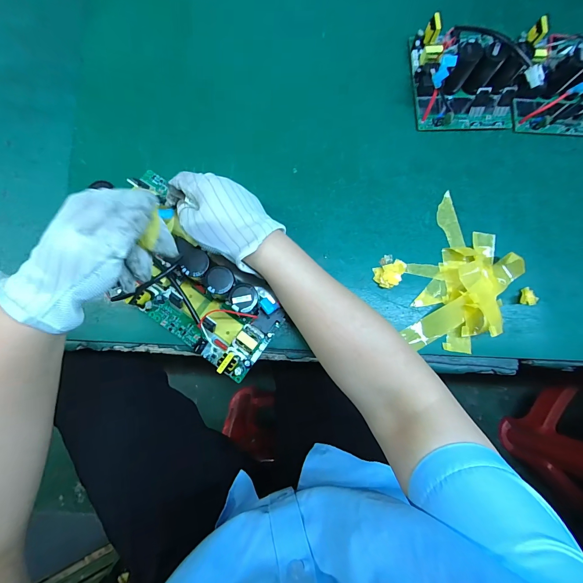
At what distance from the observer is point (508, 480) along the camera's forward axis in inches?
8.48

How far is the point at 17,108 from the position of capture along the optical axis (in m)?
0.393

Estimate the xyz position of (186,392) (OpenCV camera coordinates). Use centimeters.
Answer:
(-34.2, 33.0, 101.4)

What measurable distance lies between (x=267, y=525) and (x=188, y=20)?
63.1cm

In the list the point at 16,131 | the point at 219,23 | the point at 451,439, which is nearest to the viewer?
the point at 451,439

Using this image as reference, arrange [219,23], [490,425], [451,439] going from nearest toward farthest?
[451,439], [219,23], [490,425]

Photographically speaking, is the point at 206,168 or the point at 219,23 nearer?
the point at 206,168

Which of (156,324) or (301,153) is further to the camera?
(301,153)

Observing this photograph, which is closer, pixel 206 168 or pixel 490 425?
pixel 206 168

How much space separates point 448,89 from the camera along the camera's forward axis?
1.320 ft

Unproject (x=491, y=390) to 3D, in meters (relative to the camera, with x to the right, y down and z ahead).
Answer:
(0.699, 0.345, 1.090)

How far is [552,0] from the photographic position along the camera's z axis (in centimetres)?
45.6

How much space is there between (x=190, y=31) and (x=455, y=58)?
35.5cm

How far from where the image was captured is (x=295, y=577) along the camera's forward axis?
247 millimetres

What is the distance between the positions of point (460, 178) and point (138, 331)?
0.433 meters

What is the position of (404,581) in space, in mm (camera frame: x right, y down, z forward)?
(74, 190, 204)

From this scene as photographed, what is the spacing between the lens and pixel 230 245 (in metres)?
0.292

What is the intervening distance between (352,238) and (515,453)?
1113mm

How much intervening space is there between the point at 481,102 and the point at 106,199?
455mm

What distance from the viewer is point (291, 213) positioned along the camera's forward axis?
383 mm

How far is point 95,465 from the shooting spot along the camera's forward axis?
0.391 metres

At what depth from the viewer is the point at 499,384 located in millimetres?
1096

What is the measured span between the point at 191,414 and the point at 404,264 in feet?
1.289
